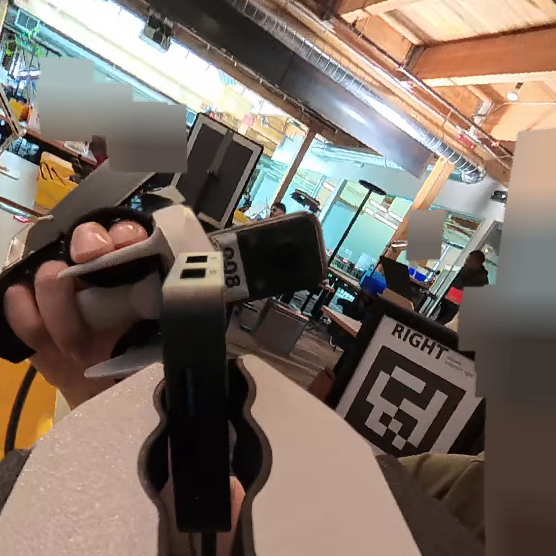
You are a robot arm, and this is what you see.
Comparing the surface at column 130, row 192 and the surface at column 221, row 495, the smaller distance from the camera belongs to the surface at column 221, row 495.
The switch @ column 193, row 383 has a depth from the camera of 104 millimeters.
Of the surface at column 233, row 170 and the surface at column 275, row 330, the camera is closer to the surface at column 233, row 170.
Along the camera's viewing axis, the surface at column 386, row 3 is 5366 millimeters out.
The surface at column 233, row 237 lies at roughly 310 millimeters from the camera.
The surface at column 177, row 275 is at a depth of 115 millimeters.
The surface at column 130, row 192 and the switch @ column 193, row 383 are 661 millimeters apart.
